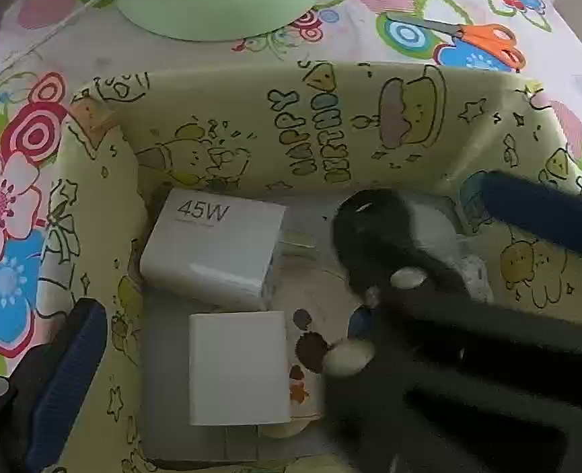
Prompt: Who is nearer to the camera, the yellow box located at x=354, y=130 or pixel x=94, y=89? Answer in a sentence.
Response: Pixel x=94, y=89 is the nearer one.

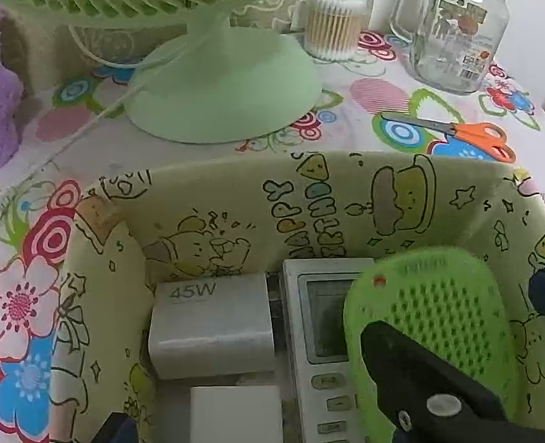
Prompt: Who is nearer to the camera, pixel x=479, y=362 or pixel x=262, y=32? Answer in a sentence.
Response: Pixel x=479, y=362 is the nearer one.

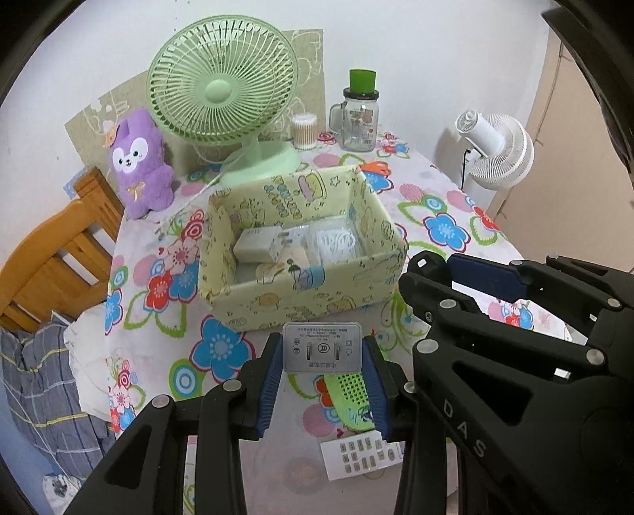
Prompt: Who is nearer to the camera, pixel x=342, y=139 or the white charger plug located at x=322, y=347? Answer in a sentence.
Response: The white charger plug located at x=322, y=347 is the nearer one.

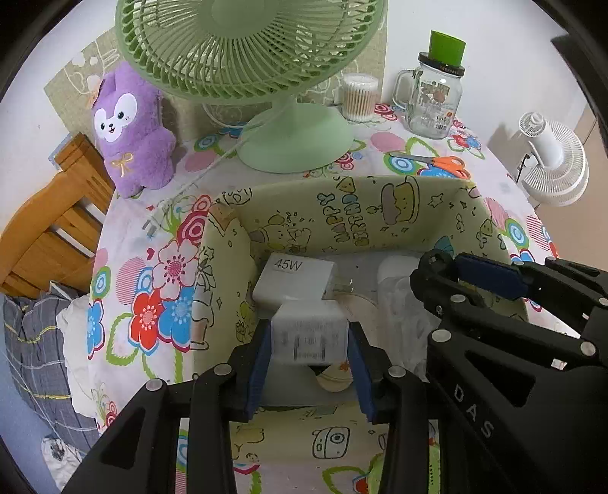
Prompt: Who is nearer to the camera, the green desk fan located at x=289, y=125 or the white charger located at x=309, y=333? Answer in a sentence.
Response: The white charger is the nearer one.

